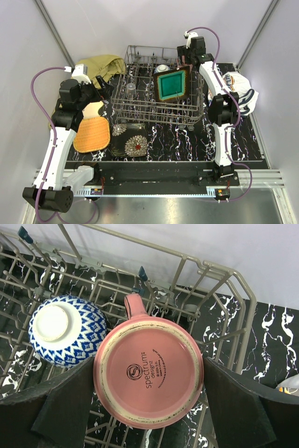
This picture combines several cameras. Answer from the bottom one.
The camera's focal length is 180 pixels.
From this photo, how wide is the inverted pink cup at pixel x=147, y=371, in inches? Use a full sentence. For the inverted pink cup at pixel x=147, y=371, the width is 3.2 inches.
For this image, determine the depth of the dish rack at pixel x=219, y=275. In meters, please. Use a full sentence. The distance from the camera to the dish rack at pixel x=219, y=275 is 0.213 meters.
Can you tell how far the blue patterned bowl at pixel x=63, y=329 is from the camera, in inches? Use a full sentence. Measured from the camera, the blue patterned bowl at pixel x=63, y=329 is 9.6 inches away.
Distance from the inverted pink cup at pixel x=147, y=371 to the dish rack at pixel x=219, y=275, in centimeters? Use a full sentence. Measured in 3D, the distance from the dish rack at pixel x=219, y=275 to the inverted pink cup at pixel x=147, y=371 is 14.9 centimeters.
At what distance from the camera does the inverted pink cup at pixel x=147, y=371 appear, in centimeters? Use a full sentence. Looking through the camera, the inverted pink cup at pixel x=147, y=371 is about 14.0 centimeters away.
